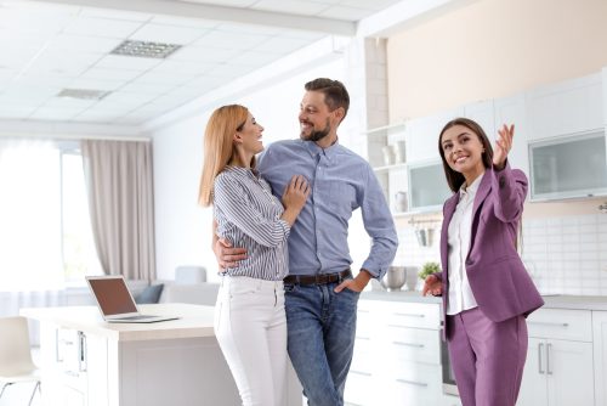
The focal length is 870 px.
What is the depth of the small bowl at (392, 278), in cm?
610.5
